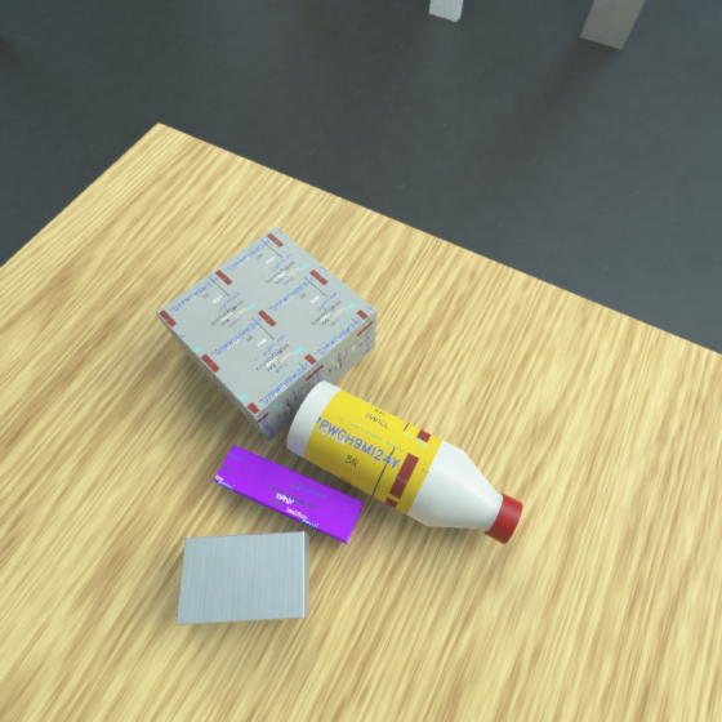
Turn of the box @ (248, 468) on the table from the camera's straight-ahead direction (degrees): 67
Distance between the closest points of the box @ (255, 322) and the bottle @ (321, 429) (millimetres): 6
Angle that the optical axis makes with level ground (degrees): 64
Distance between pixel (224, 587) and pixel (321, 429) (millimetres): 113
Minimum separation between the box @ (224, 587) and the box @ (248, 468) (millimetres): 5
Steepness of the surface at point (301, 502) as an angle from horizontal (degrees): 0
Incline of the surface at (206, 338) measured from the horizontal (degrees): 0
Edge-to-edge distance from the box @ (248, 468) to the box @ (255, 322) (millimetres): 16
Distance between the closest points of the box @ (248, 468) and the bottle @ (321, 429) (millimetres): 7
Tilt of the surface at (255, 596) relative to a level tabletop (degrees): 0
